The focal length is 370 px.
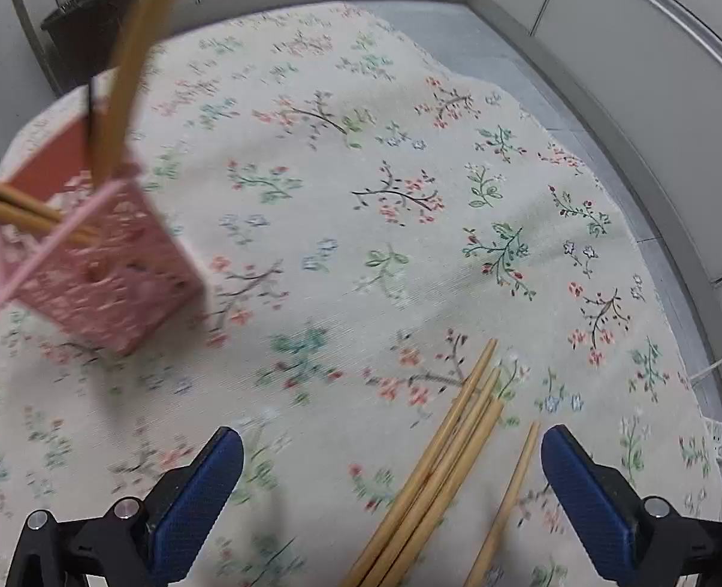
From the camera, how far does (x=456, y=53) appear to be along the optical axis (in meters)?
0.766

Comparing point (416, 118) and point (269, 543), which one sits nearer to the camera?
point (269, 543)

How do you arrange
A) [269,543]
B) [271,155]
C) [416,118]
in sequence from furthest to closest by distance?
1. [416,118]
2. [271,155]
3. [269,543]

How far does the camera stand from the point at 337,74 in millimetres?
265

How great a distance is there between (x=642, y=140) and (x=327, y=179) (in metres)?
0.682

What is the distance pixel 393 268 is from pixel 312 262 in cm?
4.5

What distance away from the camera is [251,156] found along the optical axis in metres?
0.232

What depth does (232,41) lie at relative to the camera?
288 mm

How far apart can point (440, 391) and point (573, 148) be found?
28.37 inches

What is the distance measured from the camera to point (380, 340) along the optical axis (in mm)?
186

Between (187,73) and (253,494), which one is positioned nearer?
(253,494)

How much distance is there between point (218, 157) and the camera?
0.230m

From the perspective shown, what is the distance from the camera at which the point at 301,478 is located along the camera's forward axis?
0.158 m

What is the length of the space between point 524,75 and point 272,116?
81.8 cm

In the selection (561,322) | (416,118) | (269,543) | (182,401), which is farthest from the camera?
(416,118)

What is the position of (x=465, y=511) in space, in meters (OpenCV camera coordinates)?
(0.050, 0.106, 0.153)

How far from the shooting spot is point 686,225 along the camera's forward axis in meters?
0.476

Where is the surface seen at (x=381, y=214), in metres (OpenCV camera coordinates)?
(0.012, -0.048, 0.218)

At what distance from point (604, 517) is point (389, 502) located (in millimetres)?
115

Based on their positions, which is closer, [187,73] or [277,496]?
[277,496]

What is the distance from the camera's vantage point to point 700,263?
458 millimetres

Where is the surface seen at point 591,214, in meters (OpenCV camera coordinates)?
(0.163, -0.060, 0.223)

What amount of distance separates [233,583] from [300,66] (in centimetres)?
36.3
